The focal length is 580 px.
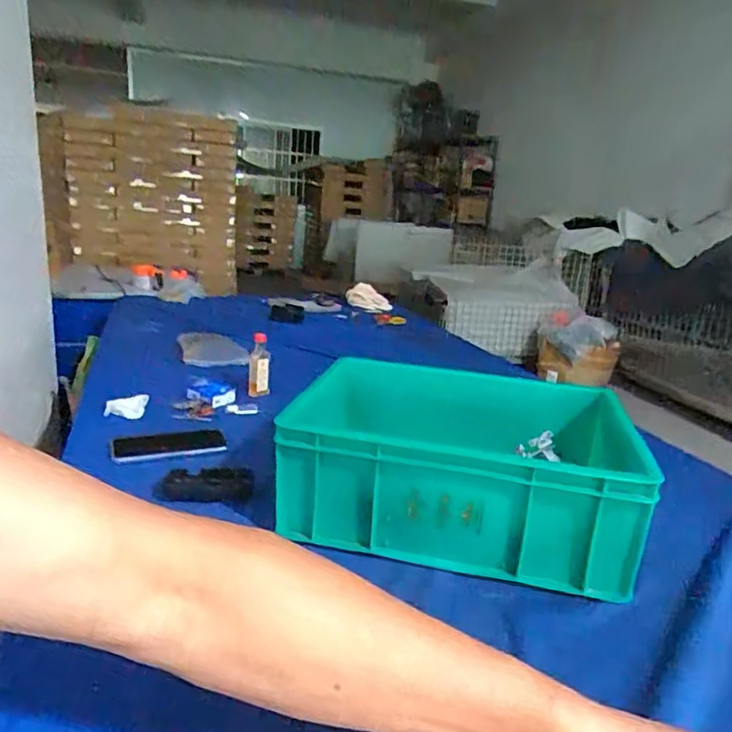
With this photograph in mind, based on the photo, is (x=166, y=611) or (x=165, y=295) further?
(x=165, y=295)

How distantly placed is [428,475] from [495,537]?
9.8 cm

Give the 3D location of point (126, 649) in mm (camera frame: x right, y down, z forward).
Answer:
(-122, 144, 294)

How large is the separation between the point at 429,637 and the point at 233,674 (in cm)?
10.6

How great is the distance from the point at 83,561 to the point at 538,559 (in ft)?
1.56

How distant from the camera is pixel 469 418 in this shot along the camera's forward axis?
2.803 feet

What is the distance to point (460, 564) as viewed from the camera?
2.065ft

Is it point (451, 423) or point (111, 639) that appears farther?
point (451, 423)

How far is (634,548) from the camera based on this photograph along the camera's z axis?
579 millimetres

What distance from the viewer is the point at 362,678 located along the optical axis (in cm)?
30.8

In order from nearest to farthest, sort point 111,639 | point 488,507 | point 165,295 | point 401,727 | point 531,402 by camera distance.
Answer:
point 111,639
point 401,727
point 488,507
point 531,402
point 165,295

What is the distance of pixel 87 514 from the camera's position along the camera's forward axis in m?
0.27

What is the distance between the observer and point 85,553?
0.868 feet

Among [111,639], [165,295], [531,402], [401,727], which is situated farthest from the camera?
[165,295]

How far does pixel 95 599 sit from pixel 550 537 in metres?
0.46

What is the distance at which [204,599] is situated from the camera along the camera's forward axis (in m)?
0.30

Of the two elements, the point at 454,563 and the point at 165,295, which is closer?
the point at 454,563

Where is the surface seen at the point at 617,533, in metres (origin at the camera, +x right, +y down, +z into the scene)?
(0.250, 0.166, 0.576)

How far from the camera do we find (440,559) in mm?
631

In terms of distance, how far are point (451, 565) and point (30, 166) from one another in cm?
151.5

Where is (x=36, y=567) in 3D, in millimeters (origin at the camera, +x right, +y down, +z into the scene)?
(-142, 87, 249)

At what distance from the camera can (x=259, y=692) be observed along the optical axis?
0.31m

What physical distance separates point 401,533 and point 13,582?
440mm
